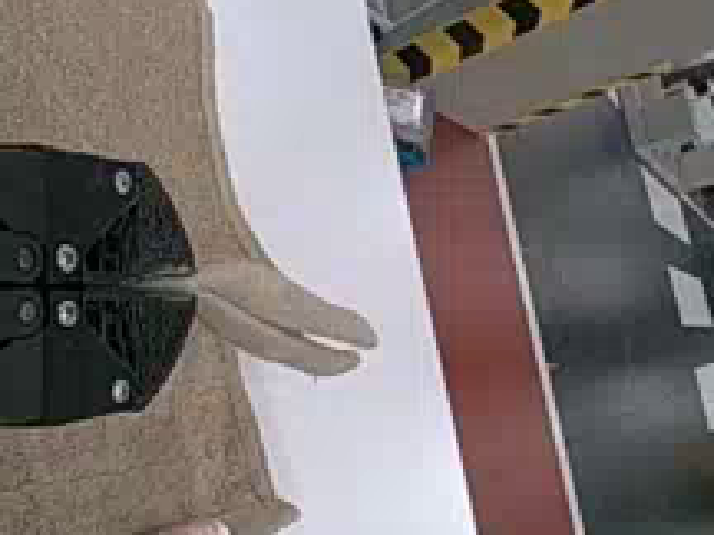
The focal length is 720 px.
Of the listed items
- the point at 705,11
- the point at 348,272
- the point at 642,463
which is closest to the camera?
the point at 348,272

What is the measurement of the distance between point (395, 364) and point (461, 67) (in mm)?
2088

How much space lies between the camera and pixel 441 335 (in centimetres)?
236.5

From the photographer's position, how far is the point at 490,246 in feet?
9.707

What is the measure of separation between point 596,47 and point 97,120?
233.2cm

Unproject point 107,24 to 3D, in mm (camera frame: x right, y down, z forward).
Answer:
(-110, -108, 334)

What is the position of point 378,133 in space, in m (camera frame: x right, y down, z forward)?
(0.016, -0.093, 0.503)

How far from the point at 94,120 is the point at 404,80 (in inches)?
84.62

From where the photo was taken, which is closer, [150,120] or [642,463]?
[150,120]

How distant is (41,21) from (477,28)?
205.1cm

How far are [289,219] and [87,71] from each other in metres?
0.126

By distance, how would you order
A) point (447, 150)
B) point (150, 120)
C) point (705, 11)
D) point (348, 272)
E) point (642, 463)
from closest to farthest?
1. point (150, 120)
2. point (348, 272)
3. point (705, 11)
4. point (447, 150)
5. point (642, 463)

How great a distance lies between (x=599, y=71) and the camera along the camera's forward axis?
2.525 m

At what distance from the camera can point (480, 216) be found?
2.957m

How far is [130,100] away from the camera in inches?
13.05

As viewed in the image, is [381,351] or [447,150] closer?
[381,351]

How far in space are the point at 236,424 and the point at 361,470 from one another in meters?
0.095

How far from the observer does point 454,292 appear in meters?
2.553

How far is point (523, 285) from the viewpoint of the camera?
10.281 feet

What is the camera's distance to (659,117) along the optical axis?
6577 mm

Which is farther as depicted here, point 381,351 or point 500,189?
point 500,189

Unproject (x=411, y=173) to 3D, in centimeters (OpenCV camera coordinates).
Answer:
(19.4, -32.6, 248.8)

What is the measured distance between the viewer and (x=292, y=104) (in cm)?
43.1
